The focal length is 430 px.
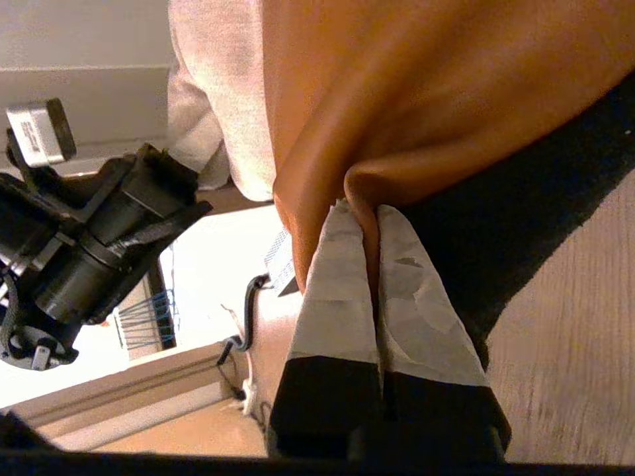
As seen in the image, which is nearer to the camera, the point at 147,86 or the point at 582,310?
the point at 582,310

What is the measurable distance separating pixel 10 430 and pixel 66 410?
0.71 metres

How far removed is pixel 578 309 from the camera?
1.186 ft

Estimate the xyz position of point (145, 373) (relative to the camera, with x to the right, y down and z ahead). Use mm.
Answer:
(-556, 439, 1378)

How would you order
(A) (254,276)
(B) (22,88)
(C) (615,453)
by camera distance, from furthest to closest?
(A) (254,276) → (B) (22,88) → (C) (615,453)

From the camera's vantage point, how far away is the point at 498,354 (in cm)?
45.4

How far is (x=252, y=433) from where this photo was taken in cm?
137.6

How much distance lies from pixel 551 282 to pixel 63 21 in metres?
0.57

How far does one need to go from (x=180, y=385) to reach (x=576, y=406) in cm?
127.8

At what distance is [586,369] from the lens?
36.6cm

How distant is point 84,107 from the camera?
0.52m

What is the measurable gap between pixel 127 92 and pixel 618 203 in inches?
20.97

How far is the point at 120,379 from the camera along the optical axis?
133.9cm

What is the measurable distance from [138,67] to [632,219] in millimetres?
539

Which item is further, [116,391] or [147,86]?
[116,391]

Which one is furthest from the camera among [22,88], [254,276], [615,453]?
[254,276]

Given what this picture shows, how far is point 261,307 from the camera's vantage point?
3.991 feet

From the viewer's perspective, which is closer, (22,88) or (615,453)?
(615,453)

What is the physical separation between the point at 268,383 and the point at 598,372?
1.03 meters

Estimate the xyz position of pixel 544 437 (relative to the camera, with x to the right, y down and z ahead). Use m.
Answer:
(0.229, 0.202, 0.422)

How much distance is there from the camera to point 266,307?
1.18 meters

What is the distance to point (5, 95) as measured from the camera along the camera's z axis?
1.570ft

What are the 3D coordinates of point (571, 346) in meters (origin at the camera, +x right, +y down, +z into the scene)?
(0.227, 0.098, 0.375)
